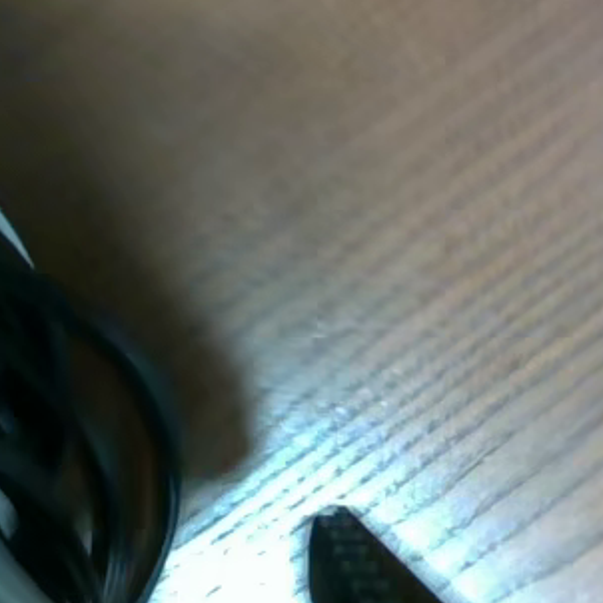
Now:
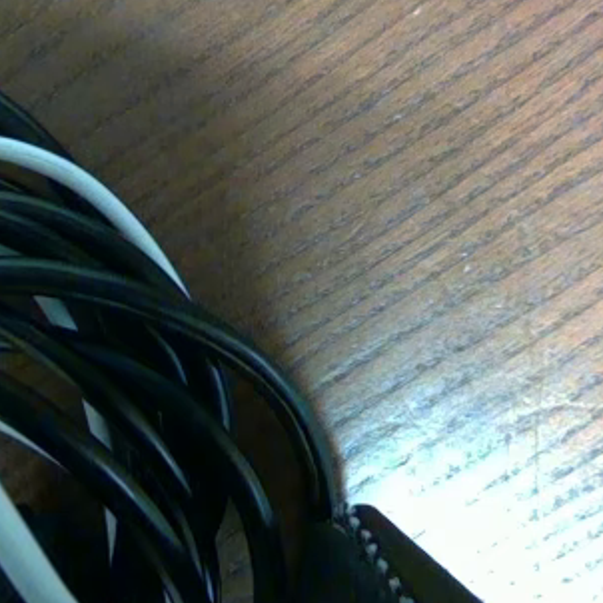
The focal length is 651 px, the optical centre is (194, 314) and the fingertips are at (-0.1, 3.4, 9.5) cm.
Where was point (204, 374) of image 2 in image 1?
[41, 327]
